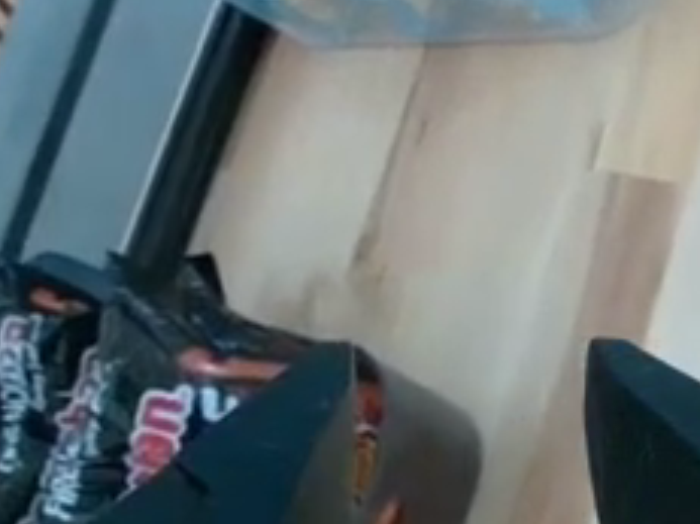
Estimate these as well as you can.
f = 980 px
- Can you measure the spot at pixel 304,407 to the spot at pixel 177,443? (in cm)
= 20.3
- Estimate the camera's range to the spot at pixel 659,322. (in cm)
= 34.2
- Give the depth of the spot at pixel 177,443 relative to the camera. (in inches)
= 11.1
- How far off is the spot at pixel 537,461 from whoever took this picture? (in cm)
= 35.1
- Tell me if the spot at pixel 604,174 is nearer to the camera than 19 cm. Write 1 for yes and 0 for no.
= 0
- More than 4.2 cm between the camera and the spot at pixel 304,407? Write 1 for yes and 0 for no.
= 1
